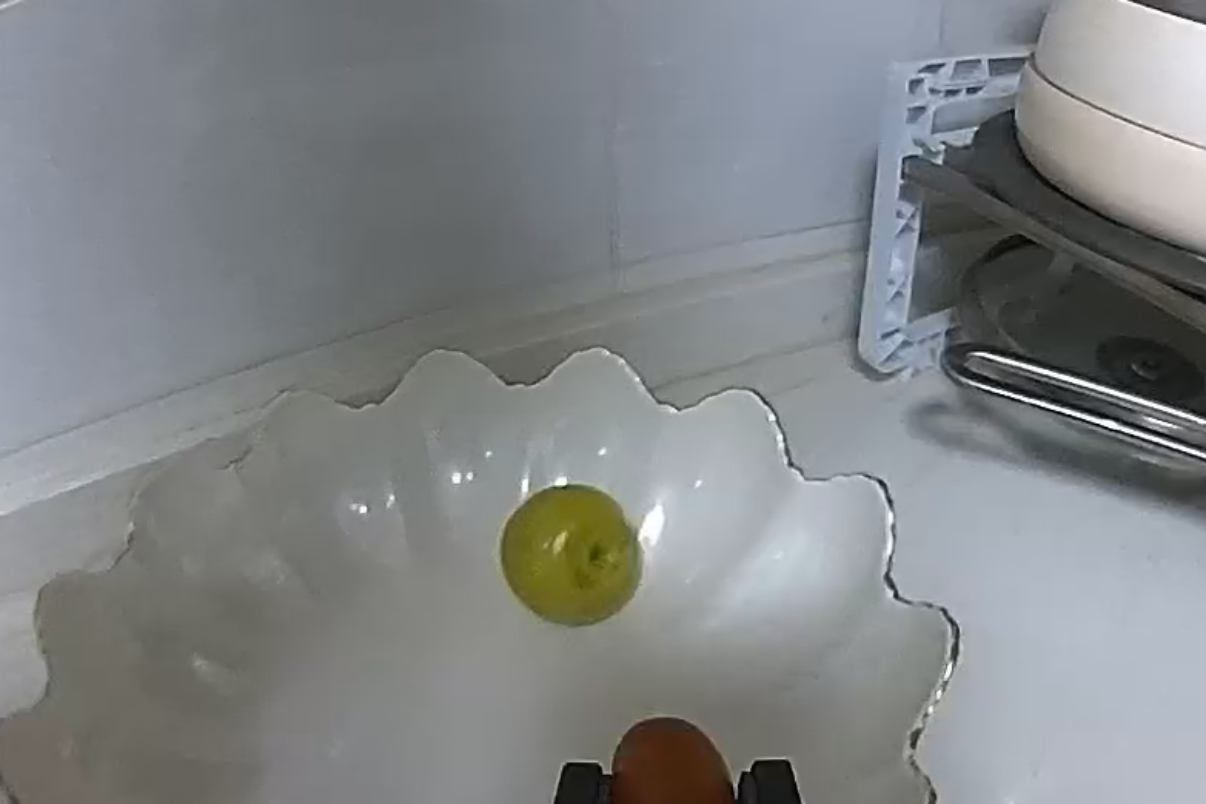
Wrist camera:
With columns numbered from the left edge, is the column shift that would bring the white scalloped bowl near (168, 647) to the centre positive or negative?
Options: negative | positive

positive

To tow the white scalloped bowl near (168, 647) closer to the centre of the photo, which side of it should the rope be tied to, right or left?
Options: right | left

right

